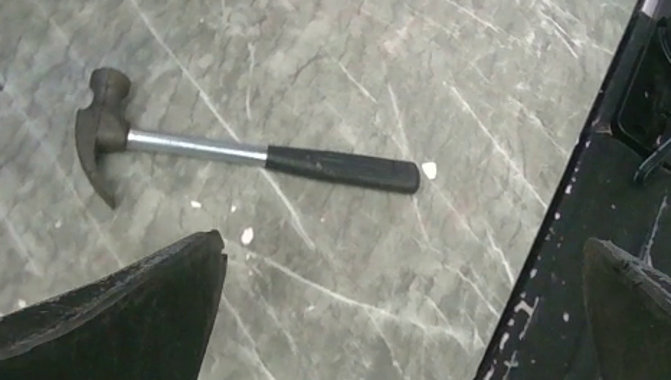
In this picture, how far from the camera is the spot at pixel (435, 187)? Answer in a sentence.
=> The depth at the spot at pixel (435, 187) is 0.344 m.
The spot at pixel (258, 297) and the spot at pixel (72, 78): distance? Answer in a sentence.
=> In the real scene, the spot at pixel (258, 297) and the spot at pixel (72, 78) are separated by 0.141 m, point to point.
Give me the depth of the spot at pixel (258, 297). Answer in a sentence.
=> Seen from the camera, the spot at pixel (258, 297) lies at a depth of 0.303 m.
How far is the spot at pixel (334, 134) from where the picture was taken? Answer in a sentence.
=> Along the camera's viewing axis, the spot at pixel (334, 134) is 0.343 m out.
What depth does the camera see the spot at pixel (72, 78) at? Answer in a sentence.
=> The depth at the spot at pixel (72, 78) is 0.323 m.
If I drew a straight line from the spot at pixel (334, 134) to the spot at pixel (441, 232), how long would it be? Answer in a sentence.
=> Between the spot at pixel (334, 134) and the spot at pixel (441, 232), the distance is 0.079 m.
